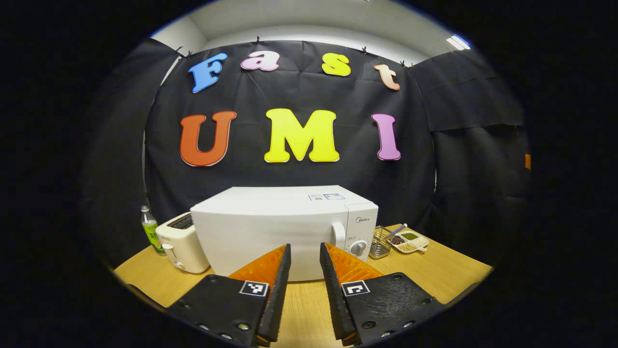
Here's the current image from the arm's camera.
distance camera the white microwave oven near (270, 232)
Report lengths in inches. 10.0 inches or so.
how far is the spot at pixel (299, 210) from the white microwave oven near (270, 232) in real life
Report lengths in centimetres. Just about 6.9 centimetres.
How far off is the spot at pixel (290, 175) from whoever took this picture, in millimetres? Its depth is about 654 millimetres.
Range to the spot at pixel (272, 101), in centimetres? Close to 63.4 centimetres.
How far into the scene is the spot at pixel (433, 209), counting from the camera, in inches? Looks like 30.3 inches.
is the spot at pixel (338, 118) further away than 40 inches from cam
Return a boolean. false
